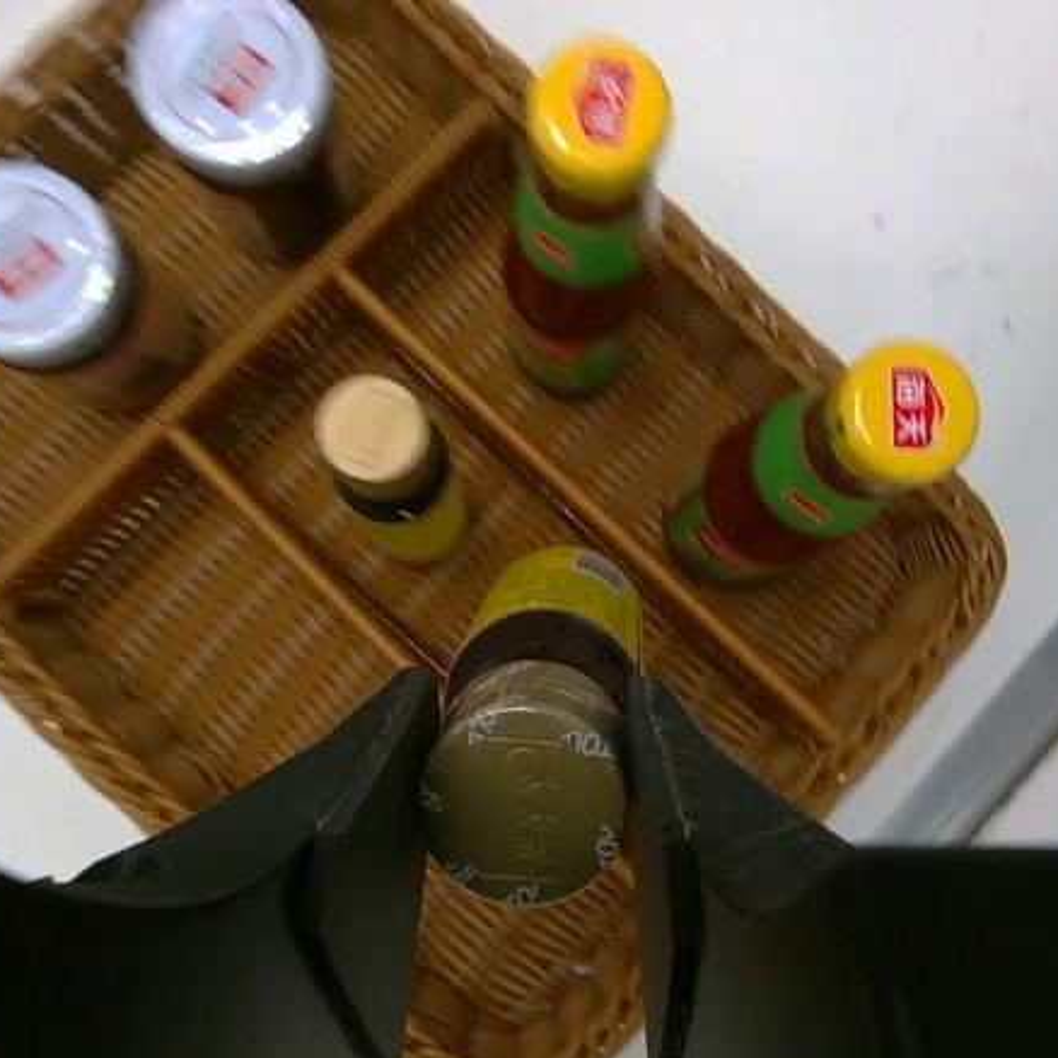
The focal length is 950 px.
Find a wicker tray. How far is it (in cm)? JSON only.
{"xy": [158, 580], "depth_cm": 38.4}
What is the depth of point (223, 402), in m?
0.357
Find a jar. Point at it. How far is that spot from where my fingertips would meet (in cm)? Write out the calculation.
Where the fingertips would meet: pixel (532, 696), depth ~ 14.9 cm
Jar: pixel (18, 264), depth ~ 29.5 cm
Ahead = object depth - fingertip depth = 29.5 - 14.9 = 14.6 cm
Right of the fingertips ~ -16.7 cm
Down from the fingertips ~ -11.9 cm
Total distance = sqrt(ahead**2 + right**2 + down**2) = sqrt(14.6**2 + (-16.7)**2 + (-11.9)**2) = 25.2 cm
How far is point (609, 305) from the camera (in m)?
0.291
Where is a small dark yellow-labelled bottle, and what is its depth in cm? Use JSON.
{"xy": [382, 445], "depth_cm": 24.4}
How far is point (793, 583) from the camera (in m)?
0.404
